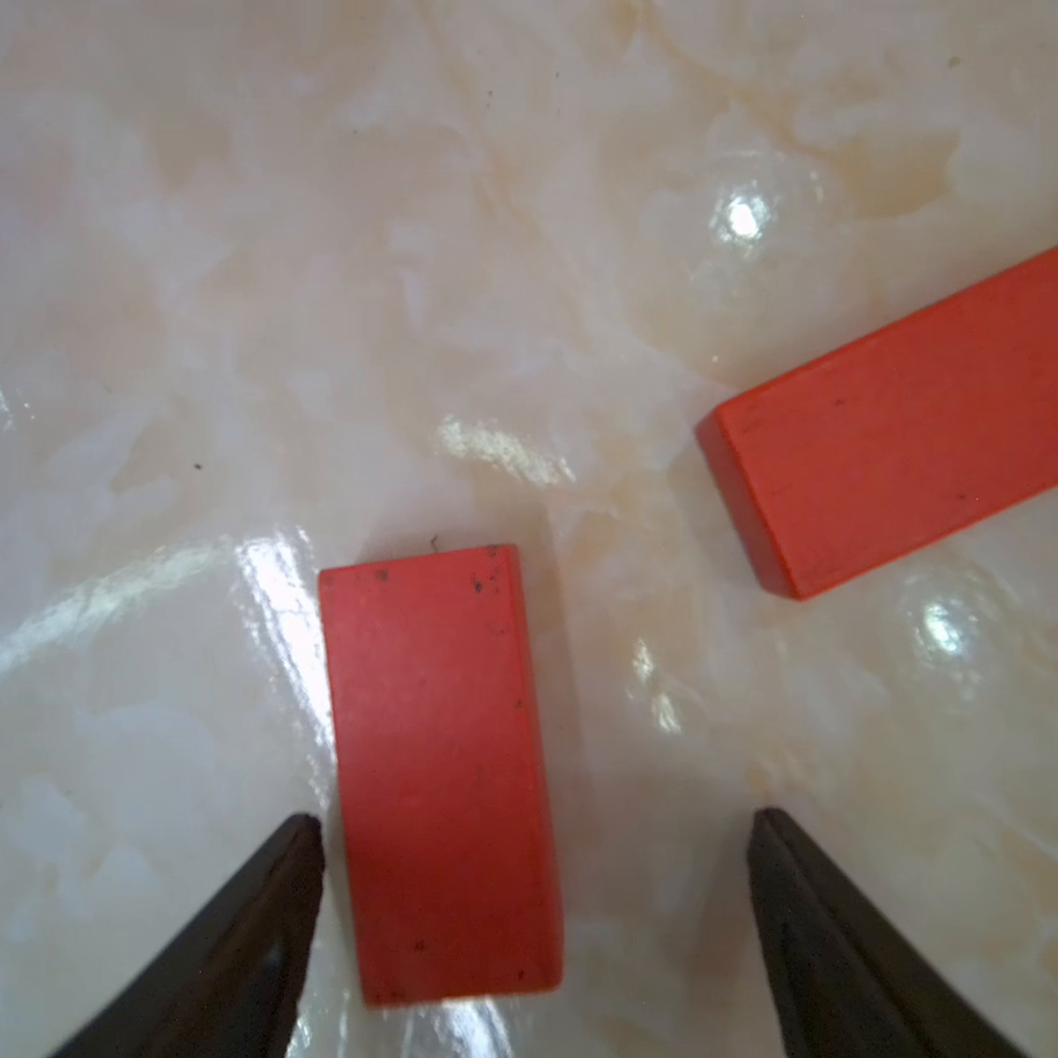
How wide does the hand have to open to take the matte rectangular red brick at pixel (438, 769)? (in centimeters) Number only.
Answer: 3.1
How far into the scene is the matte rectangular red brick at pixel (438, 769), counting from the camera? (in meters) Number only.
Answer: 0.088
